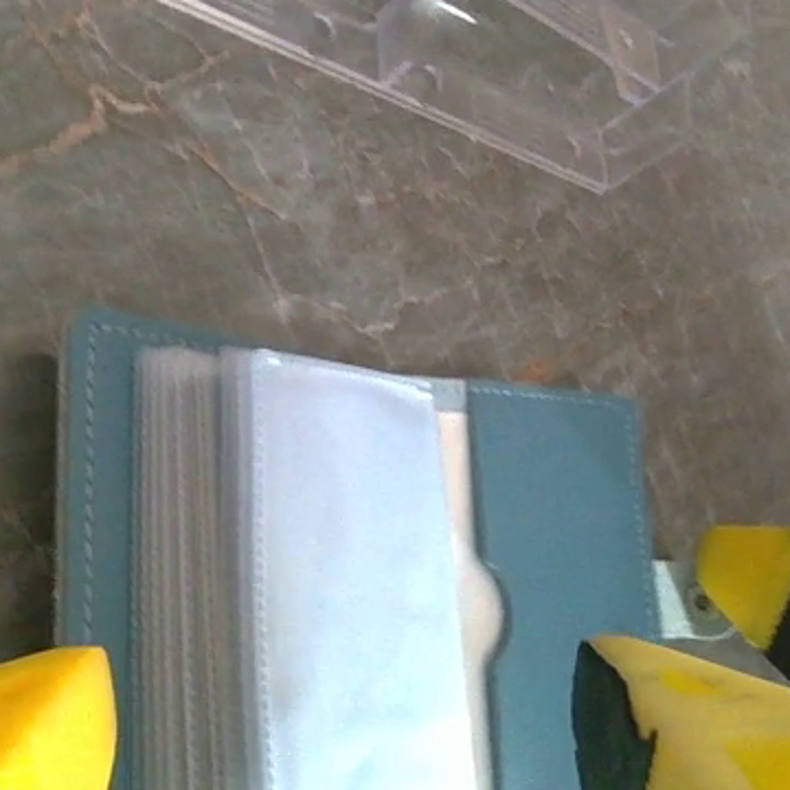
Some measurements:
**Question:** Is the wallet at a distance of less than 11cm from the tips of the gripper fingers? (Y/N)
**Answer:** Y

